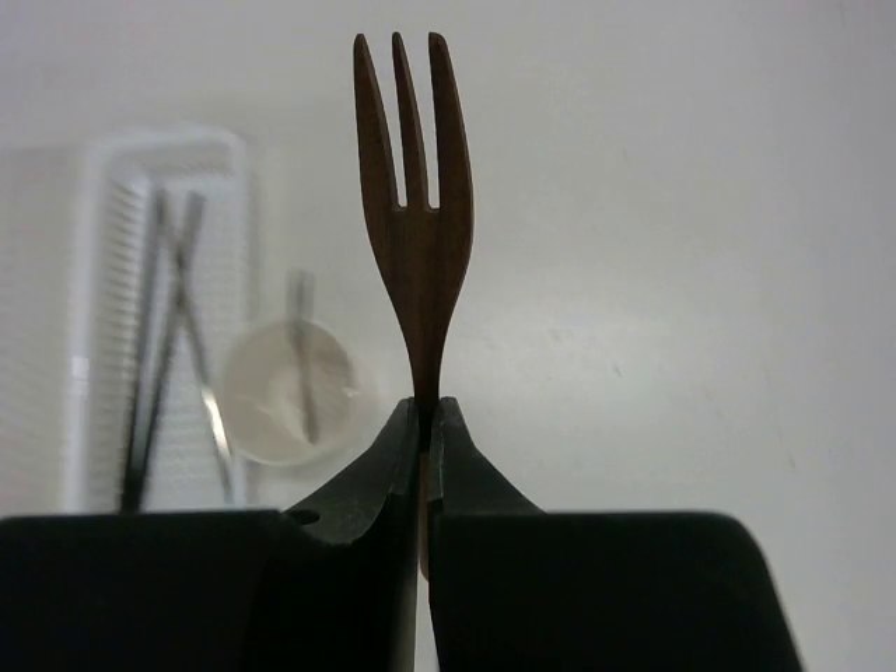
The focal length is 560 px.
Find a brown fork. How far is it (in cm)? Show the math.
Position in the image: (422, 244)
Edge pixels: (371, 243), (470, 236)
Size in pixels = √((470 − 371)² + (243 − 236)²) = 99 px
True size ≈ 2.3 cm
Distance from the camera = focal length × true size / size in pixels = 560 × 2.3 / 99 = 13.0 cm
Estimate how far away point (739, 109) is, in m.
0.388
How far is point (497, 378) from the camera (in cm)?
36.1
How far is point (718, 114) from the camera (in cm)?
38.8
